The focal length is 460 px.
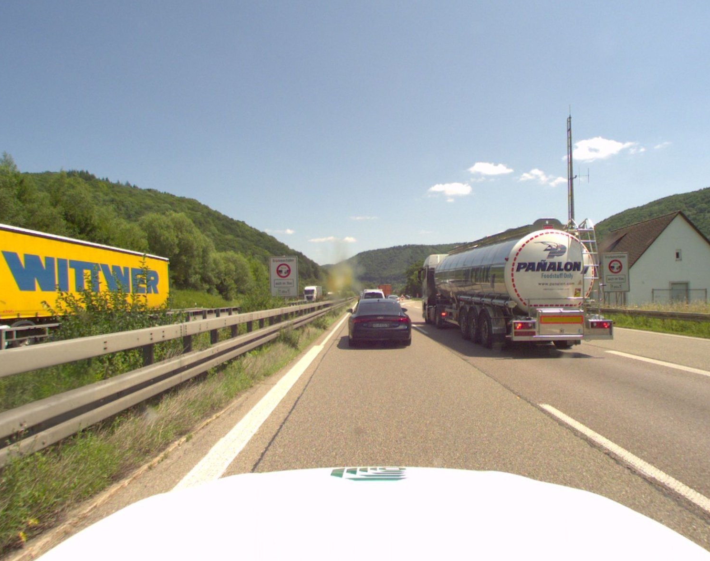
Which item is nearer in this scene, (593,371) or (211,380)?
(211,380)

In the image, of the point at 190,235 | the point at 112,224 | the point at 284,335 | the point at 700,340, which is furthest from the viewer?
the point at 190,235

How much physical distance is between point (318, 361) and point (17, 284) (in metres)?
10.8

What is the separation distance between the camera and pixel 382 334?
1255 cm

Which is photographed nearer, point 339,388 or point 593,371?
point 339,388

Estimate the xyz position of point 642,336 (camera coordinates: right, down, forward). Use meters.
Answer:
(10.00, 1.92, 15.93)

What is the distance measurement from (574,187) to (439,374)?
148ft

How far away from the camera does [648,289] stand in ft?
102

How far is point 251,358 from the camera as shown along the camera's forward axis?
893 centimetres

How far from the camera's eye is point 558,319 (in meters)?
10.5

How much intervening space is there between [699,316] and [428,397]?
14.4m

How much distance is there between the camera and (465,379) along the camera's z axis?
816cm

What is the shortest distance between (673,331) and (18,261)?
74.0 feet

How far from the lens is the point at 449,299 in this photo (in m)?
21.1

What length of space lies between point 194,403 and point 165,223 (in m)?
62.3

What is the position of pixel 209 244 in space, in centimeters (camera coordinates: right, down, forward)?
(-2275, -540, 7305)

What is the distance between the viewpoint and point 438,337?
16.5m

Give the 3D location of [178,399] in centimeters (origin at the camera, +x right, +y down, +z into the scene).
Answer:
(-211, 141, 554)

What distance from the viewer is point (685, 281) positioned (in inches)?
1214

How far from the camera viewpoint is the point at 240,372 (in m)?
8.00

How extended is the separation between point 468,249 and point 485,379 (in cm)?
1067

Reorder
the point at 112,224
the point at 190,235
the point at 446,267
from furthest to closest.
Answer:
the point at 190,235 → the point at 112,224 → the point at 446,267

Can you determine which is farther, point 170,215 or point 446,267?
point 170,215
